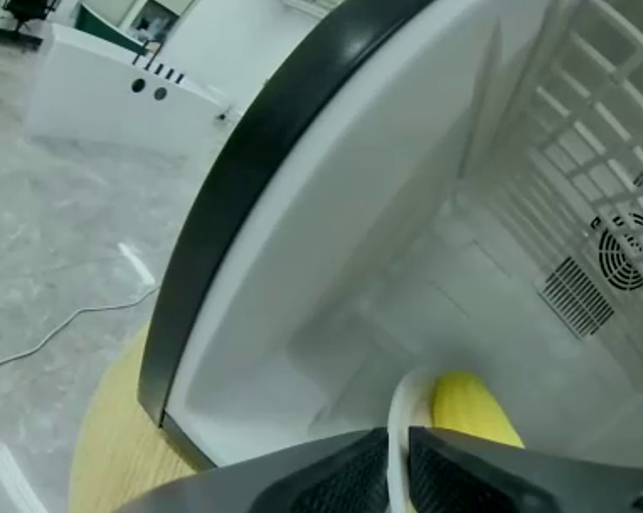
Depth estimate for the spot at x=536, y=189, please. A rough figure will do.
Approximately 0.19 m.
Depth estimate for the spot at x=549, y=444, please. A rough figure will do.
Approximately 0.17 m.
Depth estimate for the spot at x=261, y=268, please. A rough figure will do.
Approximately 0.07 m.
